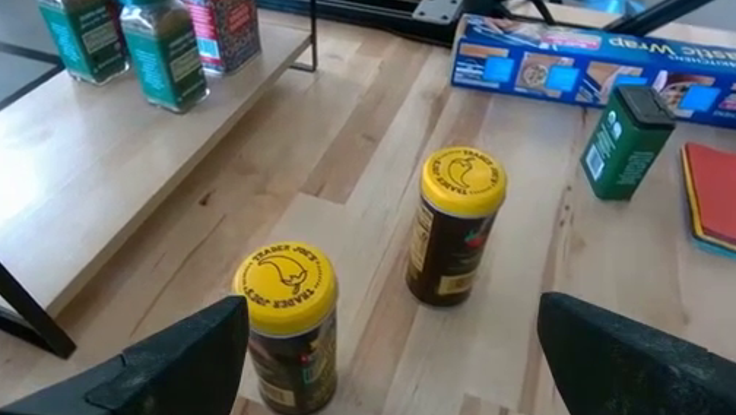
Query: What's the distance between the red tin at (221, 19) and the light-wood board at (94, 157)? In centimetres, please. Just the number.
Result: 16.6
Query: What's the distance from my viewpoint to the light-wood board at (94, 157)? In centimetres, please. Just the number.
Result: 37.3
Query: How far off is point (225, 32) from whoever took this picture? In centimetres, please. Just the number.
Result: 43.8
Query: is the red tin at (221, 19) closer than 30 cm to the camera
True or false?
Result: false
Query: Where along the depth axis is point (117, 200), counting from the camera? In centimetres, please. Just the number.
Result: 34.0
